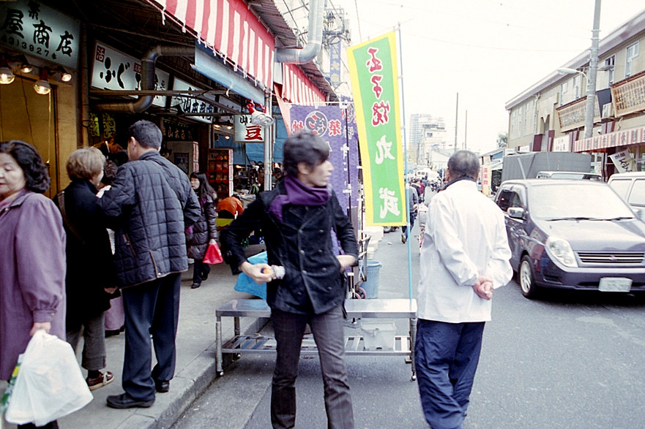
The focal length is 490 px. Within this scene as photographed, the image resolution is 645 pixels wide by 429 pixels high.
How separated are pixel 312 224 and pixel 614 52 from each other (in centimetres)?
2421

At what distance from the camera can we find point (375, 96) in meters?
4.84

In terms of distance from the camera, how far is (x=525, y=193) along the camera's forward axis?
8.17 metres

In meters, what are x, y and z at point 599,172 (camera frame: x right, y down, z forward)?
(12.18, -1.86, 21.06)

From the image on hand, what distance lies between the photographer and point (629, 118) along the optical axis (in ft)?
62.8

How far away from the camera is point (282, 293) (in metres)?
2.74

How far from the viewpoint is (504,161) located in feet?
73.0

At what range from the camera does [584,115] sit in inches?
916

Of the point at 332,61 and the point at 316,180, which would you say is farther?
the point at 332,61

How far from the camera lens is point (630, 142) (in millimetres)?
16185

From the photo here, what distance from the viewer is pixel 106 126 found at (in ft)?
27.9

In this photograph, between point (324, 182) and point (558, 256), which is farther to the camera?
point (558, 256)

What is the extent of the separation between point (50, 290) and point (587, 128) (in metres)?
19.7

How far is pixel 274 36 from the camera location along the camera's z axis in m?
7.77

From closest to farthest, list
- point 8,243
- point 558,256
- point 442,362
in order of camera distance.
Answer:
point 8,243, point 442,362, point 558,256

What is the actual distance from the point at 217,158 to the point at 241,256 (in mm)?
9504

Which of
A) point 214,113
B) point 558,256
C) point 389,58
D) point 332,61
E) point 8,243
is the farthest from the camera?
point 332,61

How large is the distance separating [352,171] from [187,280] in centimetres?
358

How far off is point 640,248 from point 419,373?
5.00 metres

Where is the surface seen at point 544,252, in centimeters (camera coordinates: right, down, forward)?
(315, 54, 681)

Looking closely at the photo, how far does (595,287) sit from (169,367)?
567cm

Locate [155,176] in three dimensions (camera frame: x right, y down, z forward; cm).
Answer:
(-113, -26, 336)

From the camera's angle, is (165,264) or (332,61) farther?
(332,61)
